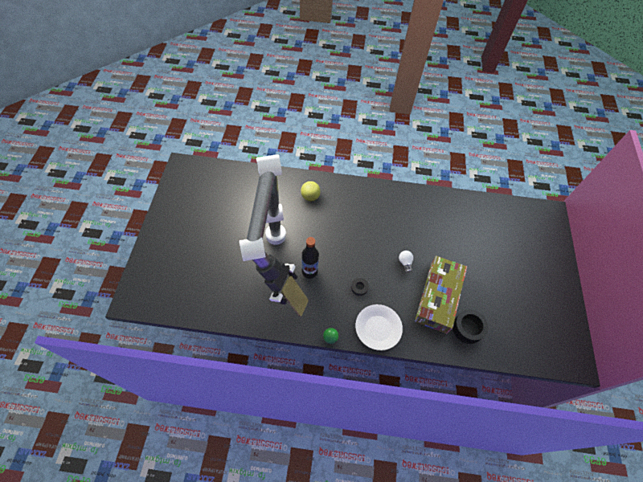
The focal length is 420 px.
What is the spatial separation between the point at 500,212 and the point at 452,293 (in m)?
0.482

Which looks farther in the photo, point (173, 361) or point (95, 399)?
point (95, 399)

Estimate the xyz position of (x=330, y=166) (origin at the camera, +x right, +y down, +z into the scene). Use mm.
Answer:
(59, -472, 2685)

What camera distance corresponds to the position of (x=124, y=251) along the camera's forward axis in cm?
234.0

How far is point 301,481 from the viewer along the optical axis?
182.4 centimetres

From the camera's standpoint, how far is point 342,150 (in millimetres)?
2754

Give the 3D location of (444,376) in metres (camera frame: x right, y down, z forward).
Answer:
(0.599, 0.662, 2.065)

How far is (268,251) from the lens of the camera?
5.305 feet

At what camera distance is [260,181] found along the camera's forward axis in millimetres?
1188

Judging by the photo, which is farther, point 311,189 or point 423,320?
point 311,189

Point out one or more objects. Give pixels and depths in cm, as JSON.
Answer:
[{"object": "bulb", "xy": [407, 260], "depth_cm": 156.8}, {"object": "box", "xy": [441, 295], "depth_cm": 148.5}, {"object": "phone", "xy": [294, 296], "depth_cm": 136.2}]

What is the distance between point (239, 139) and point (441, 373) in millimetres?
1868

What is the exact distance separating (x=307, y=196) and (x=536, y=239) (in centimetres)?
92.9

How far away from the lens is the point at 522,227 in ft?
5.611

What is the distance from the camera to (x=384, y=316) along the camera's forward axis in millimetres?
1498

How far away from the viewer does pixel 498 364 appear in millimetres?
1434

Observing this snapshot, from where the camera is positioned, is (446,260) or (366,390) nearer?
(366,390)

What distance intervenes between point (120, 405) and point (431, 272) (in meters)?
1.529
